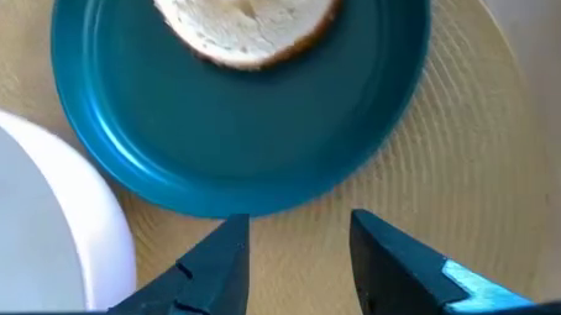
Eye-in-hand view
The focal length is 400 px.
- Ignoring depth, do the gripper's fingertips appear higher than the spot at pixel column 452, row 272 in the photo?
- yes
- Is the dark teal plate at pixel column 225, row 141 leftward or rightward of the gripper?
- left
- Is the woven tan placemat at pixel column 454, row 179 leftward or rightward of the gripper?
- right
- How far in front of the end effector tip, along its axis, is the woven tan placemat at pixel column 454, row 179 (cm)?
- 9.5 cm
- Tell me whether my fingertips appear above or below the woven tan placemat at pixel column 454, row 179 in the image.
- below
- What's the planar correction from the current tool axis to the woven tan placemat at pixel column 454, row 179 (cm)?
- 8.8 cm to the right, 2.6 cm down
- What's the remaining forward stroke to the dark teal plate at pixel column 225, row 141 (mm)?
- 115 mm
